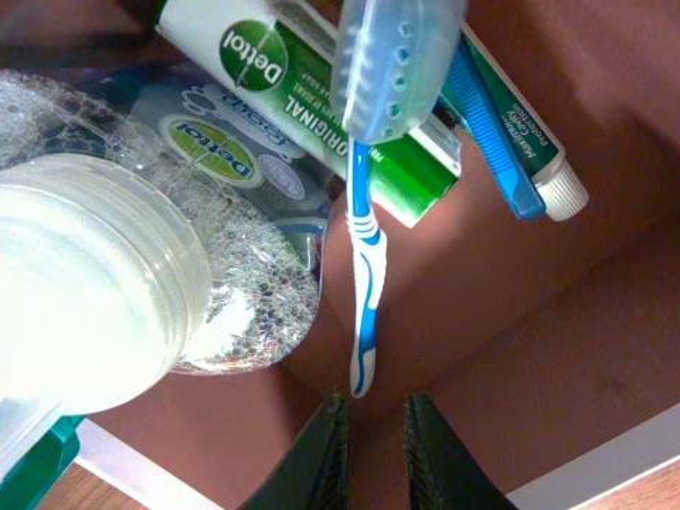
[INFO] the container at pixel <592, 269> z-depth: 0.185 m
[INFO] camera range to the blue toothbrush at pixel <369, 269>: 0.151 m
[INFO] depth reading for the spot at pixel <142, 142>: 0.092 m
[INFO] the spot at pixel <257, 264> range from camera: 0.096 m
